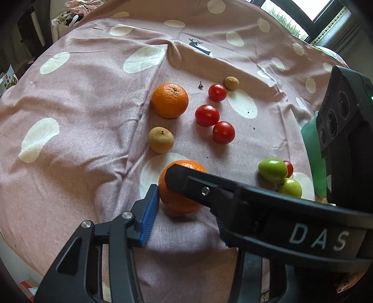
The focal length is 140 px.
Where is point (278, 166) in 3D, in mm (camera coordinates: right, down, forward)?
(118, 17, 155)

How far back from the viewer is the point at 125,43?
186 millimetres

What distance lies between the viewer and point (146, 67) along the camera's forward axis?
0.517 feet

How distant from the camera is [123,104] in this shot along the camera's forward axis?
0.415 feet

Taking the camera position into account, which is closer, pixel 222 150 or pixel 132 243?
pixel 132 243

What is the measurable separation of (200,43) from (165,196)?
361mm

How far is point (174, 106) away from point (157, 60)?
0.285ft

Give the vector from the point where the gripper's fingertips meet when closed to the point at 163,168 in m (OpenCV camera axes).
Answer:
(-0.023, -0.019, 0.011)

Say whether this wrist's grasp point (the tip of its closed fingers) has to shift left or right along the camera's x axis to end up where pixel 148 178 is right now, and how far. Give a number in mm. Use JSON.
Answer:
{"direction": "left", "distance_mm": 36}

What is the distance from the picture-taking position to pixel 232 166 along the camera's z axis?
168mm

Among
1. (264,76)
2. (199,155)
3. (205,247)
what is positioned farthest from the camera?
(264,76)

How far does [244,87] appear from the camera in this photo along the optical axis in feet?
0.80

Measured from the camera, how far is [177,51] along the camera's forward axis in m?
0.20

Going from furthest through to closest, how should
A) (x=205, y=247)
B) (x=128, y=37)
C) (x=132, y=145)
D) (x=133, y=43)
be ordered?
(x=128, y=37)
(x=133, y=43)
(x=132, y=145)
(x=205, y=247)

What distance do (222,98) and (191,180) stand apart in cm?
16.2

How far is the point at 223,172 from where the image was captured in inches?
6.34

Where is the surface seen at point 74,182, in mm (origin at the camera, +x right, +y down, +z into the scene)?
(-99, 27, 95)

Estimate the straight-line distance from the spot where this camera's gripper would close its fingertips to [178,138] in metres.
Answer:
0.06

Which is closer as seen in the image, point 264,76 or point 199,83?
point 199,83

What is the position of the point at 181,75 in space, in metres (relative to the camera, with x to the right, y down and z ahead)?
(-0.010, -0.125, 0.208)

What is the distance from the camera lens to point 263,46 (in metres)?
0.35

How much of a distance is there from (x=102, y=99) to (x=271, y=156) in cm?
24.8

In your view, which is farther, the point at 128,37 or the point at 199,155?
the point at 128,37

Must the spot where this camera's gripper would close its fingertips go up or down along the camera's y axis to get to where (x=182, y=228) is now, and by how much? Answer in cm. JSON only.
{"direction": "down", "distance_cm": 2.4}

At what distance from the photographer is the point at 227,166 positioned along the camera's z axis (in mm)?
166

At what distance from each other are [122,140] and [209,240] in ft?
0.34

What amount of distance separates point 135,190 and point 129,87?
0.370 feet
